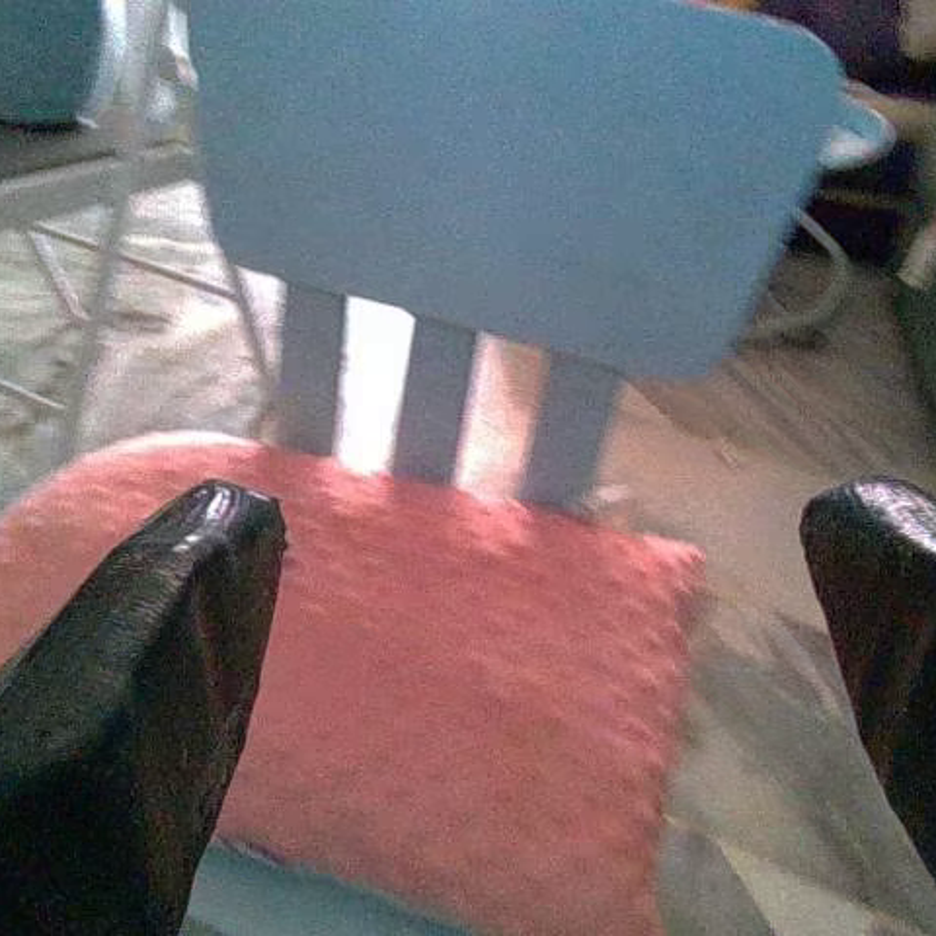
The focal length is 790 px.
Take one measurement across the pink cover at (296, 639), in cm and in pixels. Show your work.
Real size ≈ 21.9 cm
Edges: (246, 841), (339, 468)
Size in the image = √((339 - 246)² + (841 - 468)²) = 384 px
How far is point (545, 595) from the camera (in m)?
0.442
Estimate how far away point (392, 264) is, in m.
0.466
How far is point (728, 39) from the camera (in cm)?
37.8
